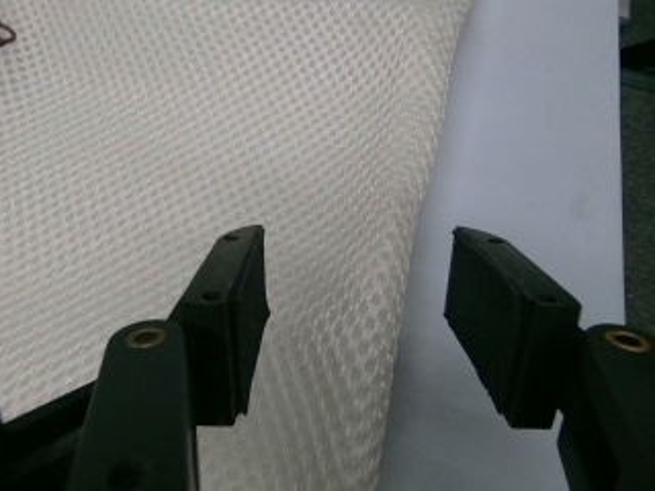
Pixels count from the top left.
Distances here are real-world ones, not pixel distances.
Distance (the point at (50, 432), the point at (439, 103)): 15.8 cm.
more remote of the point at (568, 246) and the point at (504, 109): The point at (504, 109).
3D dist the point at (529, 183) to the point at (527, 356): 10.1 cm.
